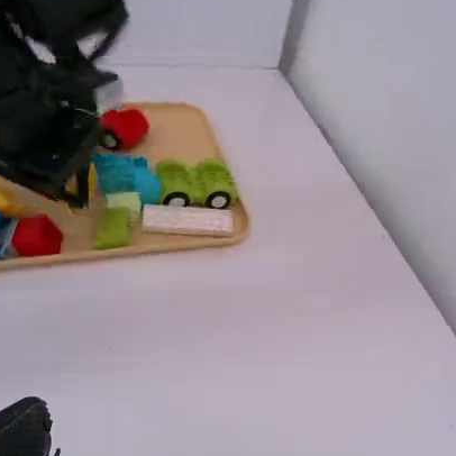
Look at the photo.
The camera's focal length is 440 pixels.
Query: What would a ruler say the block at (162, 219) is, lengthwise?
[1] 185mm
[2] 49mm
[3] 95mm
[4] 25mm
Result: 3
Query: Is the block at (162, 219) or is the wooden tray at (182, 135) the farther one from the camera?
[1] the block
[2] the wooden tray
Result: 2
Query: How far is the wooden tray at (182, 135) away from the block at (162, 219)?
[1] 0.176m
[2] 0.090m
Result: 1
